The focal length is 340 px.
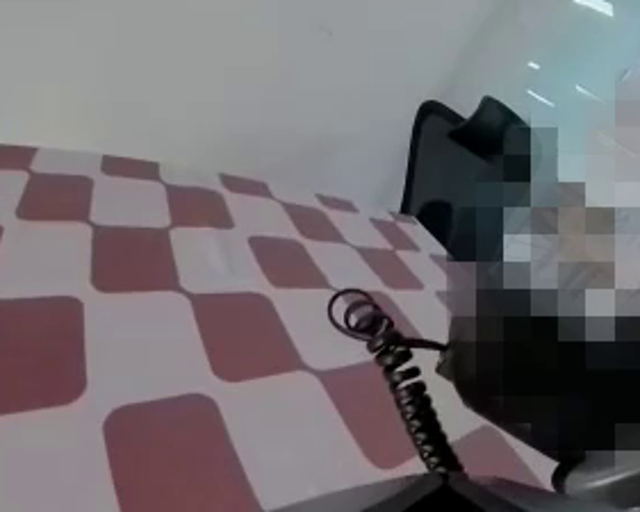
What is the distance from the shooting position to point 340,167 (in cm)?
119.8

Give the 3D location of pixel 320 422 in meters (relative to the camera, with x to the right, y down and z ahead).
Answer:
(-0.004, 0.105, 0.209)

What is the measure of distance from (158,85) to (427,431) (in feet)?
3.187

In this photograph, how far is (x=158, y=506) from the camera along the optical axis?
0.140 metres

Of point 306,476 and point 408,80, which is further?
point 408,80

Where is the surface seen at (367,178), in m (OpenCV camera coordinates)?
(0.167, -0.287, 1.272)

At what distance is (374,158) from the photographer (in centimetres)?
122.6

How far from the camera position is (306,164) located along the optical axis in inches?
44.94

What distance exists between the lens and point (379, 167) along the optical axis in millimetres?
1258

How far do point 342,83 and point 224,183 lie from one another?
2.409 ft

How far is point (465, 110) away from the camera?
122.2 cm

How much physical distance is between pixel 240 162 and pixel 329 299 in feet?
2.710

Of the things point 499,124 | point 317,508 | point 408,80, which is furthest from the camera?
point 408,80

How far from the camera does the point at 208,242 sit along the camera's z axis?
1.085 ft

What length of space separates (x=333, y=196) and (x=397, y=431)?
1.297 ft

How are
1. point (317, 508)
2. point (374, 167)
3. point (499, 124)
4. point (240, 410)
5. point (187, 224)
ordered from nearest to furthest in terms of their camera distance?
point (317, 508)
point (240, 410)
point (187, 224)
point (499, 124)
point (374, 167)

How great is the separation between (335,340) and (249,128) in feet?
2.827

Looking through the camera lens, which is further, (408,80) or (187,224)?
(408,80)

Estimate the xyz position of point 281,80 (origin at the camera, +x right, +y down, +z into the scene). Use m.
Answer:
(-0.124, -0.478, 0.948)

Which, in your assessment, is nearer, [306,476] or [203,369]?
[306,476]

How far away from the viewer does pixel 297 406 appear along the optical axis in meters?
0.215

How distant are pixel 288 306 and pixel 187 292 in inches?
3.14

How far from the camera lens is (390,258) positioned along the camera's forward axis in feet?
1.476
